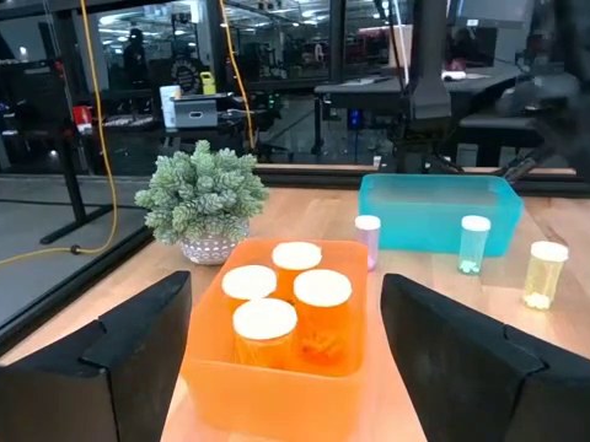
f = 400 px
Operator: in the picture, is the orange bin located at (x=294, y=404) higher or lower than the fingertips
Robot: The orange bin located at (x=294, y=404) is lower in the picture.
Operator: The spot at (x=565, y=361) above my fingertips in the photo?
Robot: No.
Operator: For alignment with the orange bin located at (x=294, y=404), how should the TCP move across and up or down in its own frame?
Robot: The gripper should go 15 mm right and 134 mm down.
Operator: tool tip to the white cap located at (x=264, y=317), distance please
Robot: Close to 183 mm.
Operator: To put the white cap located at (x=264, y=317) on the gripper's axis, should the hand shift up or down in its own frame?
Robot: For pointing at the white cap located at (x=264, y=317), the required vertical shift in the gripper frame is down.
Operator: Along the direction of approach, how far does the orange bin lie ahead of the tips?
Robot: About 98 mm.
